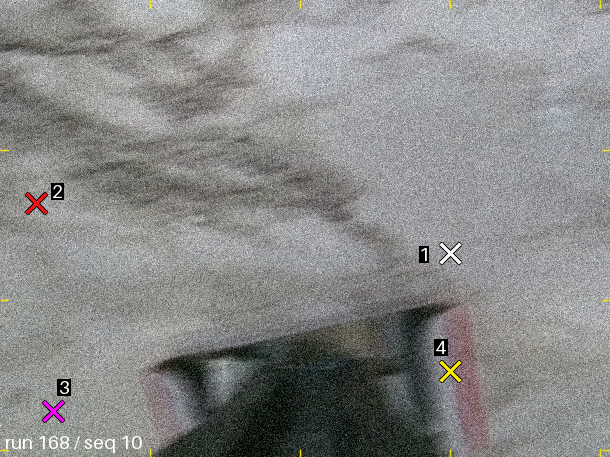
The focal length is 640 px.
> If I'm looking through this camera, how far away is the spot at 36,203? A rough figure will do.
16 centimeters.
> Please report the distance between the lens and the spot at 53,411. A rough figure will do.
16 centimeters.
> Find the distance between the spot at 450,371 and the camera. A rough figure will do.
15 centimeters.
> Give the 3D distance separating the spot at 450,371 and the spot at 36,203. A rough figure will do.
11 centimeters.
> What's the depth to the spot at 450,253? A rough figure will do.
15 centimeters.
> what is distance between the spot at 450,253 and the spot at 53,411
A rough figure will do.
11 centimeters.
